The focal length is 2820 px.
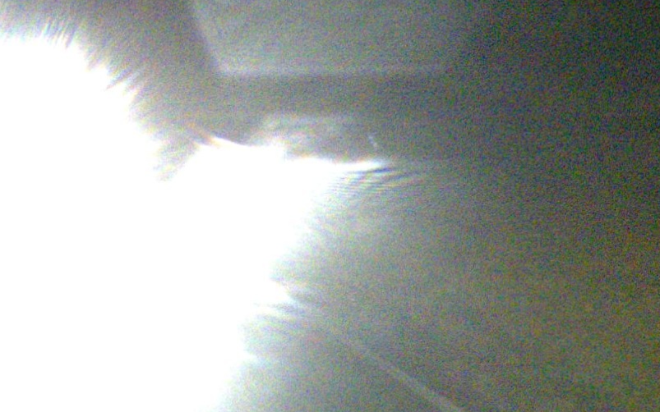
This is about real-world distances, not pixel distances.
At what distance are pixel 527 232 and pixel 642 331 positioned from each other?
550 inches

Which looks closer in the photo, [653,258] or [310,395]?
[310,395]

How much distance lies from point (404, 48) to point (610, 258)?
3809 cm

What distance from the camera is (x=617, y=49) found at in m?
38.3

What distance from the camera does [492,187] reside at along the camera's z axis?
148ft

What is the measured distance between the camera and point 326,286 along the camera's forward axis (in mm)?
35625

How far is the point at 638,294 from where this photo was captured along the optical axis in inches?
978

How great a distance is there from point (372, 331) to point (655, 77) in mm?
12023

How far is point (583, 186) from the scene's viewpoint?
35.5m

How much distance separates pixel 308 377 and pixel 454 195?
27464mm

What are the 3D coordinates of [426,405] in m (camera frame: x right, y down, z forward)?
(0.63, 1.30, 18.43)

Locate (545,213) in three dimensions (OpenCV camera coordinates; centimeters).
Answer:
(280, 10, 3691)

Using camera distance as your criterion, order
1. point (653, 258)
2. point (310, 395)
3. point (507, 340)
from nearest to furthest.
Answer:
1. point (310, 395)
2. point (507, 340)
3. point (653, 258)

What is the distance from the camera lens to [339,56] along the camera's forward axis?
78.0m

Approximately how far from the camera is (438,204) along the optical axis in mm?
50112

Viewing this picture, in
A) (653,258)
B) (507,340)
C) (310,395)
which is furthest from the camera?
(653,258)

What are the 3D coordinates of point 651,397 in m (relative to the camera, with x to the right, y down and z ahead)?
(2.09, 1.24, 18.41)

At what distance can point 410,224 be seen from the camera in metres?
48.8

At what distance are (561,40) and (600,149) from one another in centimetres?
258

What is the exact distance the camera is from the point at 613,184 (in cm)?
3133

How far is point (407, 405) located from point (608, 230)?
13.2 m
